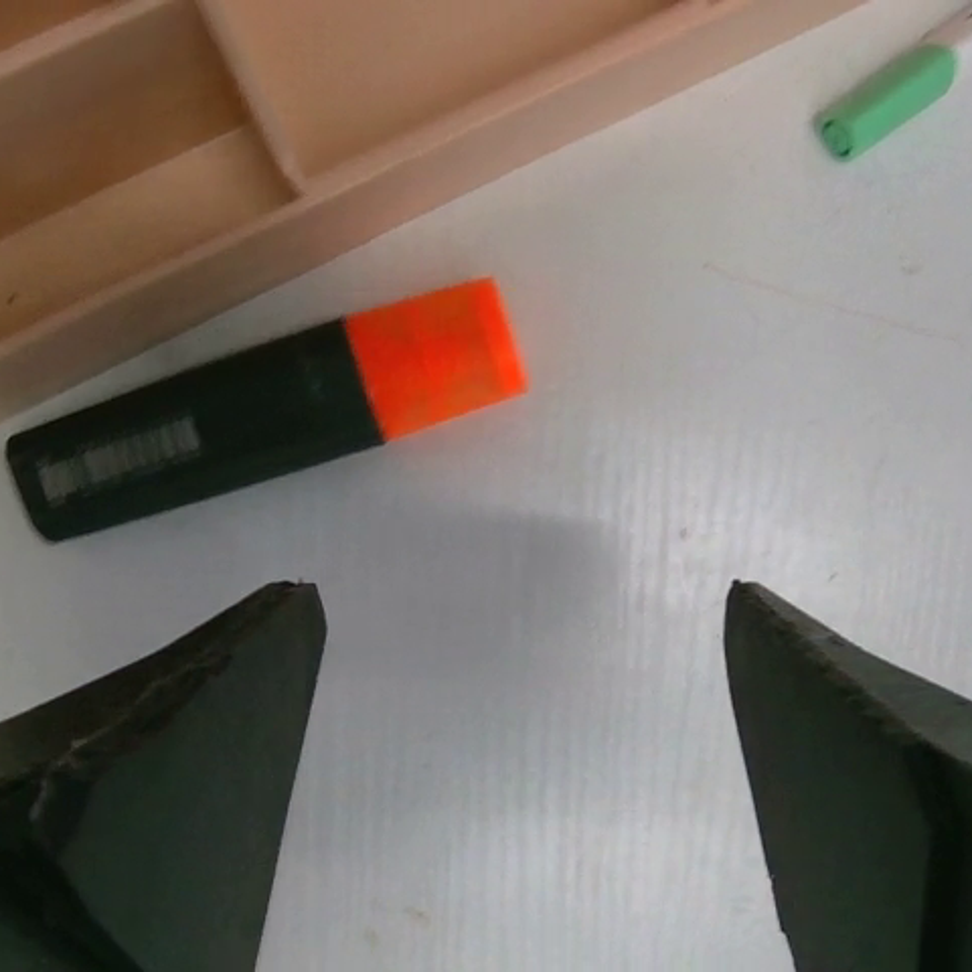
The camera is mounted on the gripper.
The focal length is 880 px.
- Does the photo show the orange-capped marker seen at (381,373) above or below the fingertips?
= above
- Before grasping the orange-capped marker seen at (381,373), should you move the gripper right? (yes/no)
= no
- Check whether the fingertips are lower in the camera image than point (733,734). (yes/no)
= no
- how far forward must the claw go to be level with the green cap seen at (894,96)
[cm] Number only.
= 11.1
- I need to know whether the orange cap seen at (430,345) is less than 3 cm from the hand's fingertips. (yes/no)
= no
